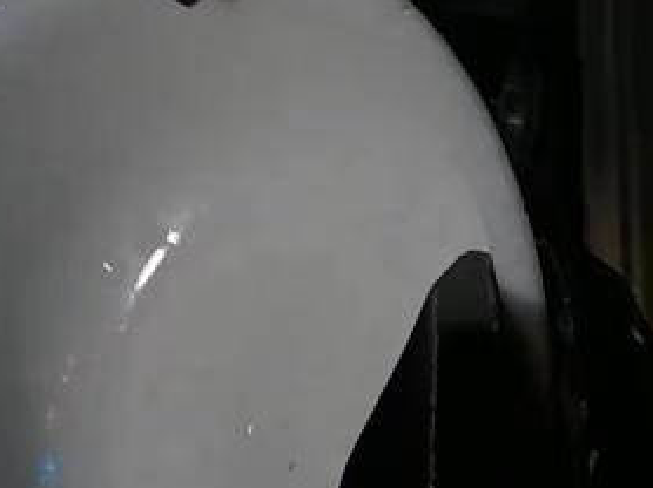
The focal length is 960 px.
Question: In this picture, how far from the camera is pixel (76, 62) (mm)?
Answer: 151 millimeters or so.

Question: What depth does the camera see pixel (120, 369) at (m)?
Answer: 0.170 meters or so.

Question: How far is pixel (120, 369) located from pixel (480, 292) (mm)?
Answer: My estimate is 97 millimeters.

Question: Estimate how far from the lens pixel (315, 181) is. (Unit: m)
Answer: 0.137 meters.

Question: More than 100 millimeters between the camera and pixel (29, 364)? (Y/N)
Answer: Y

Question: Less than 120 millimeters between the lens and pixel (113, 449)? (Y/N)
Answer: N

